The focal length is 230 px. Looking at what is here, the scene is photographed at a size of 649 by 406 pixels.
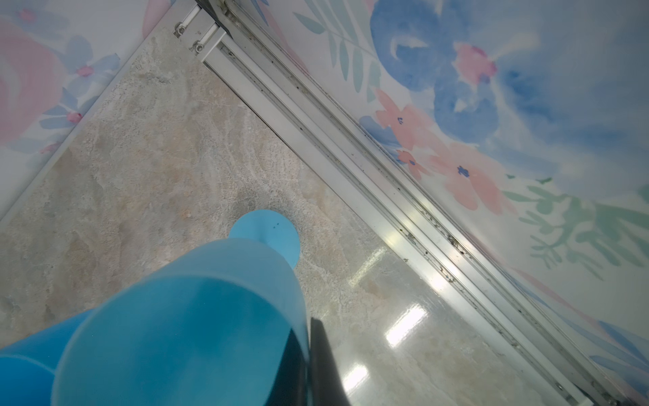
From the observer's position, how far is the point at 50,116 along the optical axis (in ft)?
0.838

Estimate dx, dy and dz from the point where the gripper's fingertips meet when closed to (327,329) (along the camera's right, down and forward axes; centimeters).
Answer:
(2.4, 8.3, 16.3)

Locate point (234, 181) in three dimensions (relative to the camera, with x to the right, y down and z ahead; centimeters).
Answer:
(-8.1, -2.3, 25.7)

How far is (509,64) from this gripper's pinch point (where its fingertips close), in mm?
142

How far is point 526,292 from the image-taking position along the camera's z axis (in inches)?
11.11

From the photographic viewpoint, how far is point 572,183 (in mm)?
121

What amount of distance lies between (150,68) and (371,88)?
0.245m

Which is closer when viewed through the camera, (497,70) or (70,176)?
(497,70)

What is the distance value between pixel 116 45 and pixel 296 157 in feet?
0.780

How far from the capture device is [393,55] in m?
0.153

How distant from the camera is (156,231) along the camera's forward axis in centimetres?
26.3

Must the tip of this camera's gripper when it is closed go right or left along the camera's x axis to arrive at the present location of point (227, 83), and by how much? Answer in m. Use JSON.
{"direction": "left", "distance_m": 0.089}

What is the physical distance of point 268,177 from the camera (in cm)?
25.5

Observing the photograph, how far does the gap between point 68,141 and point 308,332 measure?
0.361 meters

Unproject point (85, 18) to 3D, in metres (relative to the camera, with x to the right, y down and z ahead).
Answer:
(-0.217, -0.171, 0.223)

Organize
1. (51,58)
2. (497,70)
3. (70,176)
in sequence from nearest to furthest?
(497,70) < (51,58) < (70,176)

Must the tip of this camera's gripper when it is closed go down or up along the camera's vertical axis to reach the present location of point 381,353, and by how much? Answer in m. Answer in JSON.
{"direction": "down", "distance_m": 0.109}

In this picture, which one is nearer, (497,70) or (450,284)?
(497,70)

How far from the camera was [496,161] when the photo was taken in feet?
0.499

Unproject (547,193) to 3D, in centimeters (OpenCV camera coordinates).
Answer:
(14.7, -0.6, 13.9)

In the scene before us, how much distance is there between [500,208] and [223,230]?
0.268m

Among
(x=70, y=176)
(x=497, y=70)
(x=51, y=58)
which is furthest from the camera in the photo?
(x=70, y=176)

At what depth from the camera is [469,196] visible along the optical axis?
215mm

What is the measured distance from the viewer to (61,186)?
267mm

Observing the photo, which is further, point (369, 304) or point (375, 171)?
point (375, 171)

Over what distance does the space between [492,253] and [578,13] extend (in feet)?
0.865

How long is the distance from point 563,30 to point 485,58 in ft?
0.096
